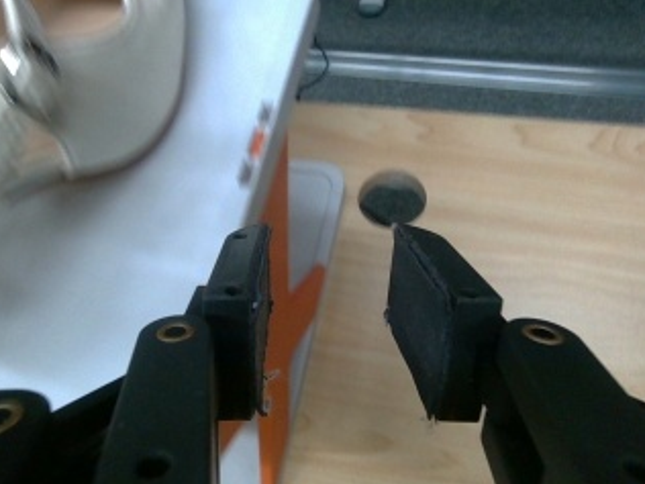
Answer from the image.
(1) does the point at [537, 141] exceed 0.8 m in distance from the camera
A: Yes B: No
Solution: B: No
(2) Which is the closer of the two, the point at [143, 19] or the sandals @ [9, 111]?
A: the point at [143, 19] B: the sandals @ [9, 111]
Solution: B: the sandals @ [9, 111]
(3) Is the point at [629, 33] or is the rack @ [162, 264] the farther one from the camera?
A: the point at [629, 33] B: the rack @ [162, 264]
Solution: A: the point at [629, 33]
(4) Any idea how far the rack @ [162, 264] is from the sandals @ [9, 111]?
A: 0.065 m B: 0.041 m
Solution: A: 0.065 m
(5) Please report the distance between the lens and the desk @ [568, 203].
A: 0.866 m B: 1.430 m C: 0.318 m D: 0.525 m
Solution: C: 0.318 m
